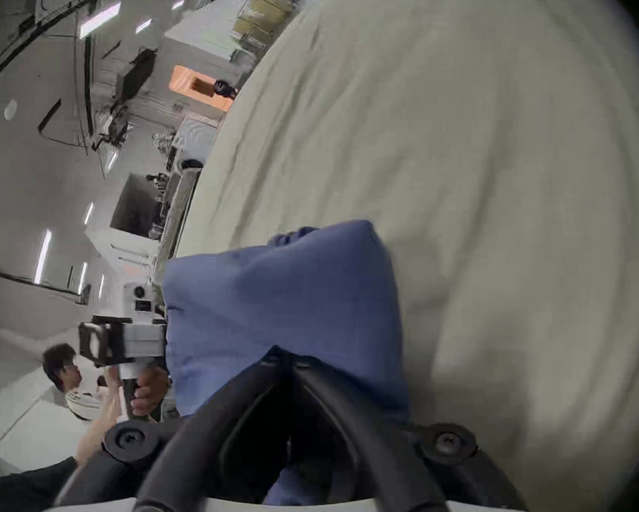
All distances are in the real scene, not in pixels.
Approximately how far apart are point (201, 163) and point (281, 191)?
2.944m

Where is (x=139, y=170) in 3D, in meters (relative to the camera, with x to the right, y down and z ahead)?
(-5.598, -2.698, 5.384)

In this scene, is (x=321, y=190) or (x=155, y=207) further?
(x=155, y=207)

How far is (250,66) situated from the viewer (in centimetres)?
495.1

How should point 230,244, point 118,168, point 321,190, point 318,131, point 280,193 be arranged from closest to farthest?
1. point 321,190
2. point 318,131
3. point 280,193
4. point 230,244
5. point 118,168

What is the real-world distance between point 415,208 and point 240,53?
7814mm

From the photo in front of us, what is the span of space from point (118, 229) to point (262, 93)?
24.208 feet

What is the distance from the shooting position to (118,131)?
4.700m

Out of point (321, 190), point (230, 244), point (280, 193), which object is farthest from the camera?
point (230, 244)

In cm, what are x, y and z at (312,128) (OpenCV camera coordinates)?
(-0.4, -10.8, 17.6)

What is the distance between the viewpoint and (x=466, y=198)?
0.072m

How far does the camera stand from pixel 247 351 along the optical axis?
0.117 metres

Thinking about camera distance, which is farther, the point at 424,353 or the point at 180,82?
the point at 180,82

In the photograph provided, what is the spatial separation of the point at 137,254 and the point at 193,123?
220.88 inches

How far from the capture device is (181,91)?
527.9cm

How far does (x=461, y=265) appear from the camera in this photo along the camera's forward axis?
7.1 cm

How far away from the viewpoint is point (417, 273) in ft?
0.274

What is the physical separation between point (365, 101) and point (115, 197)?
26.179 feet

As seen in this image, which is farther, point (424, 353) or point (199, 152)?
point (199, 152)

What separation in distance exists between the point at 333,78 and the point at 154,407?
44.2cm

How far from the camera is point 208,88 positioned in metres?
5.425

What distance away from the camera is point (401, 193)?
96 mm

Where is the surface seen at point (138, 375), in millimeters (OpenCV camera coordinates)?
(-221, 154, 202)
